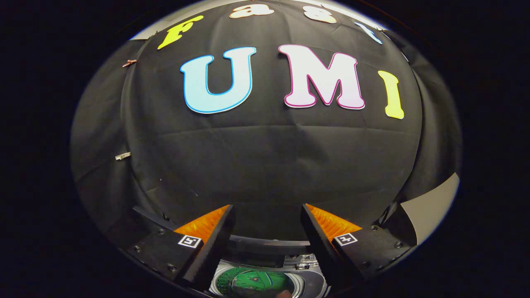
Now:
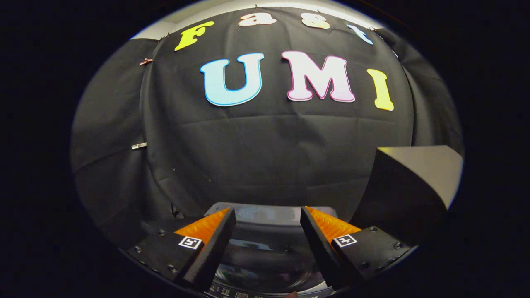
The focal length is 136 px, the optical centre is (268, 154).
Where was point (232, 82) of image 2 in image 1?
[216, 83]
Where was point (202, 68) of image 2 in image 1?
[182, 68]
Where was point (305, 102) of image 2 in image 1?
[306, 109]
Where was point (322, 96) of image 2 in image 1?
[327, 101]
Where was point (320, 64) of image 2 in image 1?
[326, 61]
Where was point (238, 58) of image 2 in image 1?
[225, 54]
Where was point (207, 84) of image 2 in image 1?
[187, 86]
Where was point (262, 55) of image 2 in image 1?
[254, 49]
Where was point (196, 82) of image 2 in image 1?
[176, 85]
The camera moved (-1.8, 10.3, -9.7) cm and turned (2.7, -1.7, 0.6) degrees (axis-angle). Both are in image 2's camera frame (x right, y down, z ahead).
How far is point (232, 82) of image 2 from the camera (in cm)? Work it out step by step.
Same point in image 1: (216, 83)
Lens distortion: too large to triangulate
Depth ≈ 53.5 cm
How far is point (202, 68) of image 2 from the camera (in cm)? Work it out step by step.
Same point in image 1: (182, 68)
Lens distortion: too large to triangulate
Depth ≈ 50.3 cm
